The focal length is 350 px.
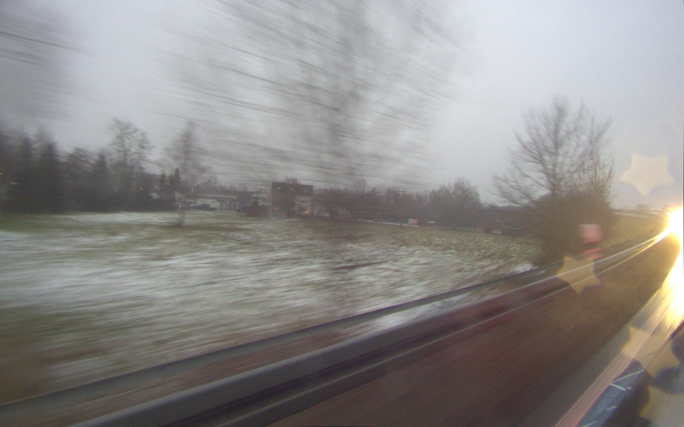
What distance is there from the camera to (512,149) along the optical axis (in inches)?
772

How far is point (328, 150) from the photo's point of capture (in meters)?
7.69

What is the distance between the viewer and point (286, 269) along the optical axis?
18.8 meters

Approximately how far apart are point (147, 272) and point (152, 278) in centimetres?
116

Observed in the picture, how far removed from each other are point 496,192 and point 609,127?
6146 millimetres

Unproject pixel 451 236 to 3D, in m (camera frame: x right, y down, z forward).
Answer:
(19.21, 4.31, 59.51)

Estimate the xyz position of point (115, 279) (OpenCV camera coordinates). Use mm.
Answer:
(-9077, 2743, 14452)

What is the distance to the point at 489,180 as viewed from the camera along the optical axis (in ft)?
65.1

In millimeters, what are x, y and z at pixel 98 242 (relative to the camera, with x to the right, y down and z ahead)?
(-16517, 2222, 24470)

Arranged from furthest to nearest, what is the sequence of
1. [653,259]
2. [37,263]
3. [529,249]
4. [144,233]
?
[529,249] > [144,233] > [37,263] > [653,259]

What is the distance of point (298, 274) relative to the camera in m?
17.6

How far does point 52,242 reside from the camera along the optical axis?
22.4 meters

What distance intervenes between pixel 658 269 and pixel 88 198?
69624 mm

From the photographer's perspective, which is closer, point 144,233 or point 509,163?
point 509,163

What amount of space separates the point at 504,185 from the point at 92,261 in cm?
2157

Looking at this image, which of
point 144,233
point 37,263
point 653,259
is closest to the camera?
point 653,259

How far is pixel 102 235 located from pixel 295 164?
26475 mm

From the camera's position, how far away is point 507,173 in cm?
2174

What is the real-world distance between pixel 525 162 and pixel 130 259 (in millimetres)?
20970

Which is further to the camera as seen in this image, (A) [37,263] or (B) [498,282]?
(B) [498,282]

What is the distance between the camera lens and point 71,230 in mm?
29608

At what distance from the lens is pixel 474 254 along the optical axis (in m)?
31.9

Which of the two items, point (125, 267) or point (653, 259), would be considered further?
point (125, 267)
